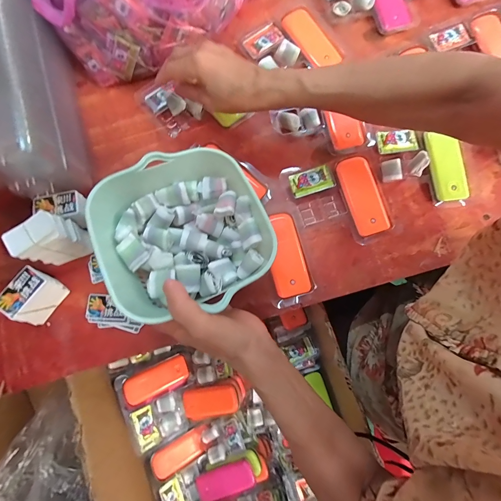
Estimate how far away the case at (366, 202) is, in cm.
37.6
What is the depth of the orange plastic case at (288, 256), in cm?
36.4
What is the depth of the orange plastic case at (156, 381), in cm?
49.3
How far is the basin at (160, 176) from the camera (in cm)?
29.2
